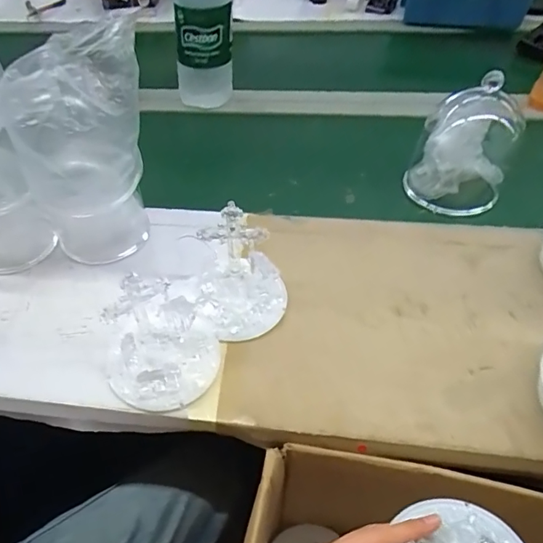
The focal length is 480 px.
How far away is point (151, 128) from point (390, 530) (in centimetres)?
71.4

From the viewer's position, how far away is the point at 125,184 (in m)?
0.56

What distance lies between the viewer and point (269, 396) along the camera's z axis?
0.53m

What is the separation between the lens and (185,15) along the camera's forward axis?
2.504 feet

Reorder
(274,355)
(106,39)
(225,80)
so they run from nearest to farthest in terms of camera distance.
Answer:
(106,39) → (274,355) → (225,80)

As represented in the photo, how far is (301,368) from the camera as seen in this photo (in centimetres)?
55.2

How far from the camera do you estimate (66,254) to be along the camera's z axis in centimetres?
63.4

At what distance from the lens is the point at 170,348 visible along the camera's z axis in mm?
529

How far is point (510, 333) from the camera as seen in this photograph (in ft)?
1.95

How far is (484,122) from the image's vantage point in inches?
27.19

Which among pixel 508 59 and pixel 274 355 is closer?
pixel 274 355

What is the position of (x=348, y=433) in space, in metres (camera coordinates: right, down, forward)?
(0.075, 0.167, 0.499)

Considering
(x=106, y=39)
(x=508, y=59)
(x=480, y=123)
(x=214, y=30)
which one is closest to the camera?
(x=106, y=39)

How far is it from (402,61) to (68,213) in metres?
0.86

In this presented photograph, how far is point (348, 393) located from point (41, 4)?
4.655 feet

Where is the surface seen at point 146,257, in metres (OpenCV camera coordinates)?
(-0.177, -0.019, 0.648)

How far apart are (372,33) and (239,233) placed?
28.12 inches

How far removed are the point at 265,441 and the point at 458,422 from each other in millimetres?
196

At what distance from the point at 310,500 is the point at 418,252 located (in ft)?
1.16

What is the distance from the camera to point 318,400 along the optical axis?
0.53 metres

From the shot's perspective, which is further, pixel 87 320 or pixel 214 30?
pixel 214 30

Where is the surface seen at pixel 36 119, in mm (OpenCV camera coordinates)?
(-228, -146, 440)

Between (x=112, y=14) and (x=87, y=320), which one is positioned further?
(x=87, y=320)
